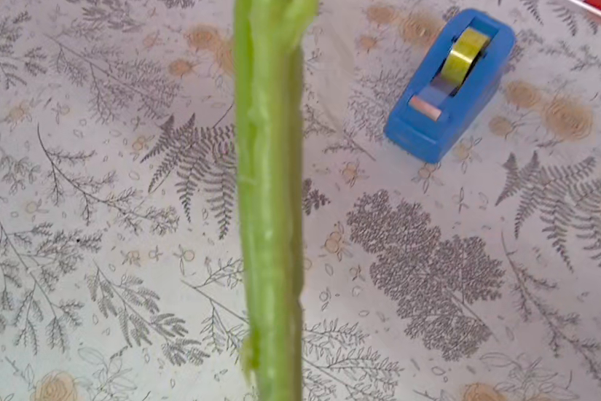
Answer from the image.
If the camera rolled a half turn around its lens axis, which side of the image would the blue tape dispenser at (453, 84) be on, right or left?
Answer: Left
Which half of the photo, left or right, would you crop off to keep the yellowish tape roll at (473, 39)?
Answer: Left
